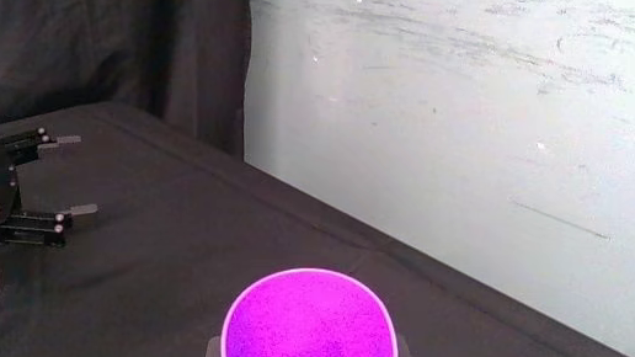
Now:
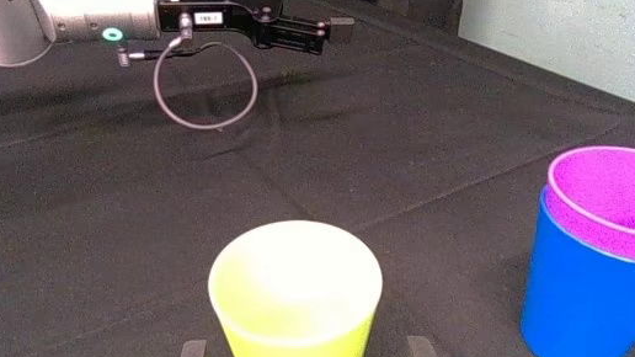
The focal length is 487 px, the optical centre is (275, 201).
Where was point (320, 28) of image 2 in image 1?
[58, 223]
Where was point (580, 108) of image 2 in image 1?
[335, 242]
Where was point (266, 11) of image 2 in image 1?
out of view
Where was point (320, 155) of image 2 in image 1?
[83, 339]
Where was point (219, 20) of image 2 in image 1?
out of view
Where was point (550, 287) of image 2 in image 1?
out of view
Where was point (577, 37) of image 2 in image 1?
[345, 138]
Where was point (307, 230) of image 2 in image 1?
out of view
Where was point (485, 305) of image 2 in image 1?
out of view
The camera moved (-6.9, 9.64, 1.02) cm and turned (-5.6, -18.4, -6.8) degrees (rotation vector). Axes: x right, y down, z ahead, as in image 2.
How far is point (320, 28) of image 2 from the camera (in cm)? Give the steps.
Same point in image 1: (58, 223)
Lens distortion: small
Without the rotation = (58, 223) rotated by (5.6, 18.4, 6.8) degrees = (228, 160)
Parallax in y = 160 - 28 = 132 px
Pixels from centre = 160 - 201 = -41 px
Depth = (focal length * move down - pixels from centre * move ahead) / parallax = (487 * 9.64 - (-41) * 1.02) / 132 = (4694.68 - (-41.82)) / 132 = 4736.5 / 132 = 35.9 cm
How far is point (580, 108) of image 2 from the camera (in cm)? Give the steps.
Same point in image 1: (335, 242)
Lens distortion: small
Without the rotation = (335, 242) rotated by (5.6, 18.4, 6.8) degrees = (502, 213)
Parallax in y = 213 - 108 = 105 px
Pixels from centre = 213 - 201 = 12 px
Depth = (focal length * move down - pixels from centre * move ahead) / parallax = (487 * 9.64 - 12 * 1.02) / 105 = (4694.68 - 12.24) / 105 = 4682.44 / 105 = 44.6 cm
